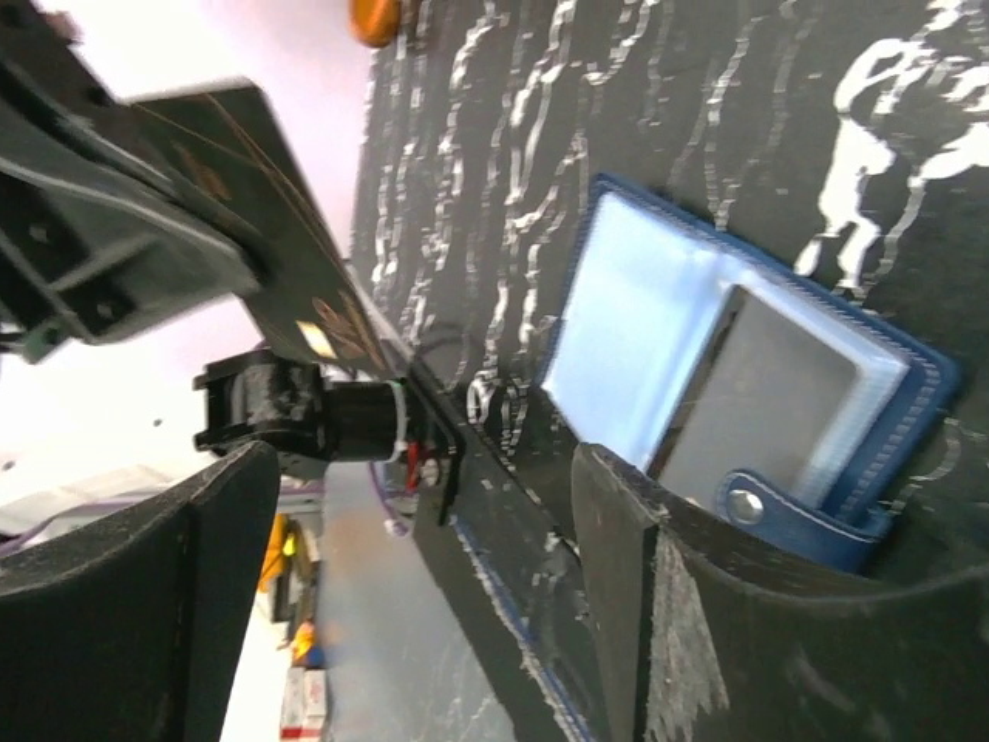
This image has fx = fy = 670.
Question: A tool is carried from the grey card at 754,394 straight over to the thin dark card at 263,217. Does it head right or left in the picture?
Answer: left

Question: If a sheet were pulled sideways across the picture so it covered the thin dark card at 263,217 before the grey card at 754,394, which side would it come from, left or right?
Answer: left

